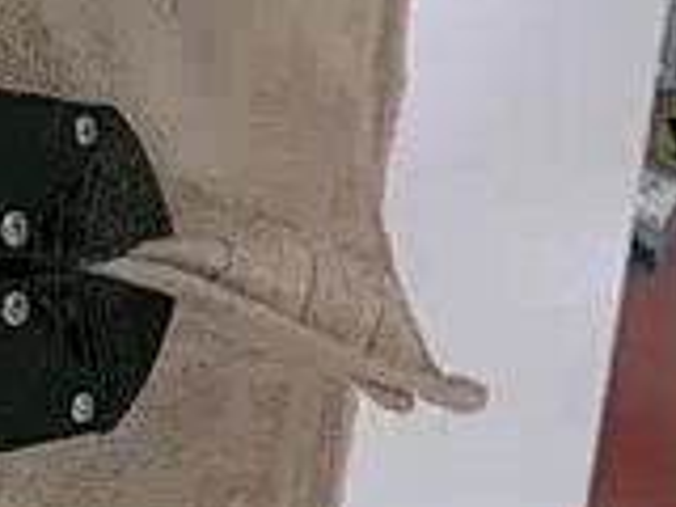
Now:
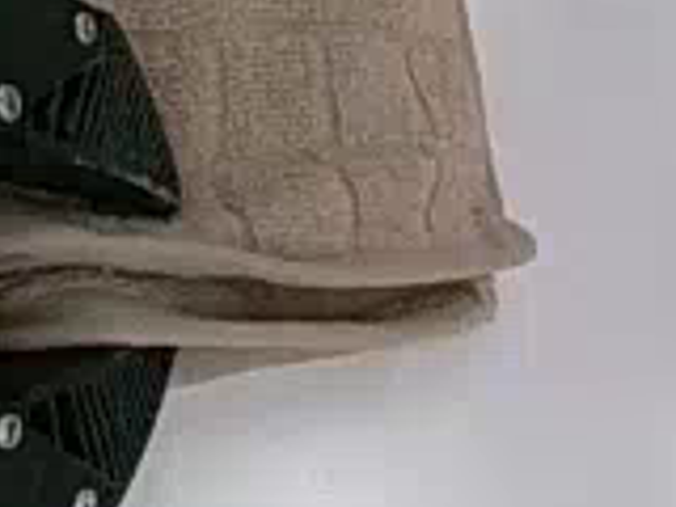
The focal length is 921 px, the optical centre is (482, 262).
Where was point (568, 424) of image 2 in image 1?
out of view
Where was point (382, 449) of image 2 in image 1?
out of view
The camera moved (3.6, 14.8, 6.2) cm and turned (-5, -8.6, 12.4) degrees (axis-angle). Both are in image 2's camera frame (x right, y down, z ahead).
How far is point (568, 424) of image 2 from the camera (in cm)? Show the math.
In image 1: out of view, so can't triangulate
Depth ≈ 31.0 cm
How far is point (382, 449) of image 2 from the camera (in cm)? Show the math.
In image 1: out of view, so can't triangulate
Depth ≈ 25.5 cm
